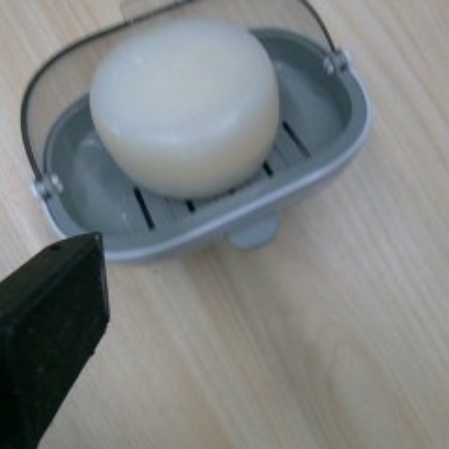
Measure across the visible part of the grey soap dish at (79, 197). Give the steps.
Physical size: about 15.6 cm
Edge pixels: (25, 144), (367, 105)
Apparent size = sqrt((367 - 25)^2 + (144 - 105)^2) = 344 px
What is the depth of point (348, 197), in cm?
20.8
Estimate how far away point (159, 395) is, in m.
0.192
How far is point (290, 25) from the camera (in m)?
0.210
